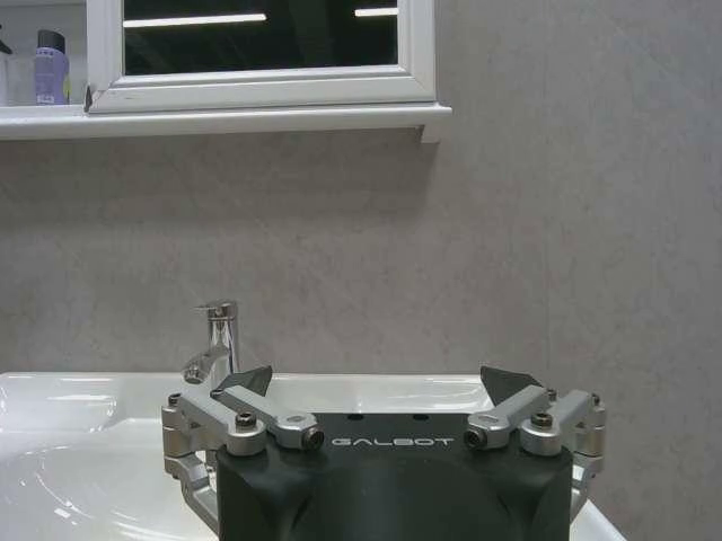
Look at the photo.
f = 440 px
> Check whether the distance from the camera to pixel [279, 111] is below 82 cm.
yes
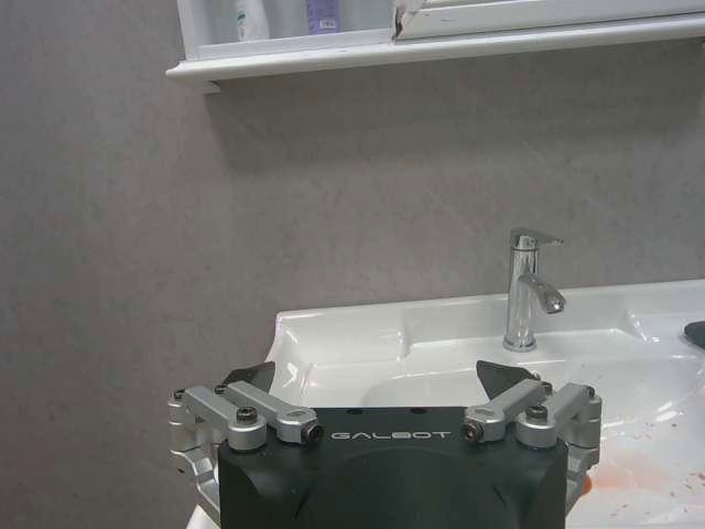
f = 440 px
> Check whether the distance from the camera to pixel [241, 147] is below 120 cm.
yes
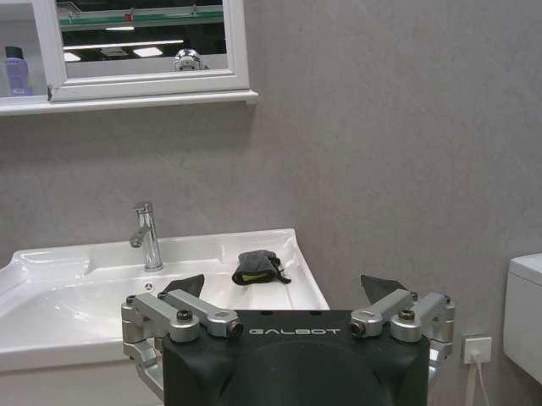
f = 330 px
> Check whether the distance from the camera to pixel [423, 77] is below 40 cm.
no
